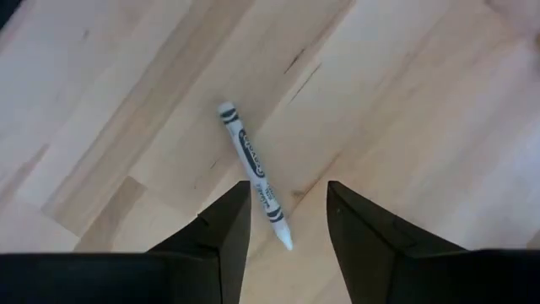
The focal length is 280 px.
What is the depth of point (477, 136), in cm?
16.3
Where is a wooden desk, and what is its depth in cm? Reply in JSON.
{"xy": [405, 101], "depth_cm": 15.9}
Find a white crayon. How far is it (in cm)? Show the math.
Pixel: (255, 173)
Opposite edges: (223, 103), (291, 249)
Size in the image = sqrt((291 - 223)^2 + (249 - 103)^2) = 161 px
Real size: about 9.3 cm
Distance = focal length * real size / size in the image = 280 * 9.3 / 161 = 16.2 cm
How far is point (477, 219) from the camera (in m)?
0.168
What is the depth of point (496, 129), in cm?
16.3
